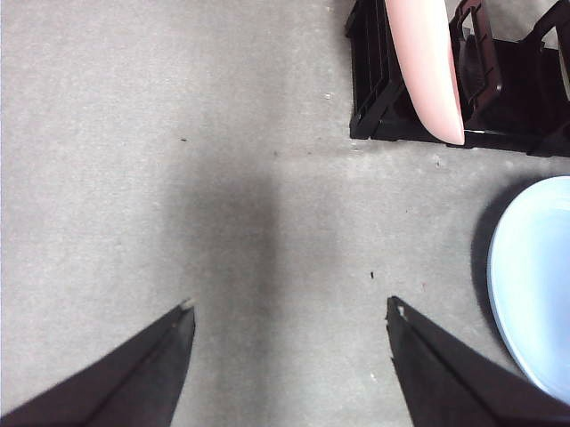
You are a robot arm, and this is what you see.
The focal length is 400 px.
Is the spot at (342, 184) further away from the camera than the spot at (524, 392)? Yes or no?
=> yes
How far away from the viewer does the spot at (121, 177) sit? (Unit: centimetres) A rough figure will do.
=> 30 cm
what depth is the spot at (190, 118) at
(Unit: centimetres) A rough figure will do.
=> 32 cm
Which object has the greater depth, the spot at (302, 320) or the spot at (92, 402)?
=> the spot at (302, 320)
Depth estimate for the spot at (332, 341), please. (Unit: centimetres) A rough figure will do.
=> 29 cm
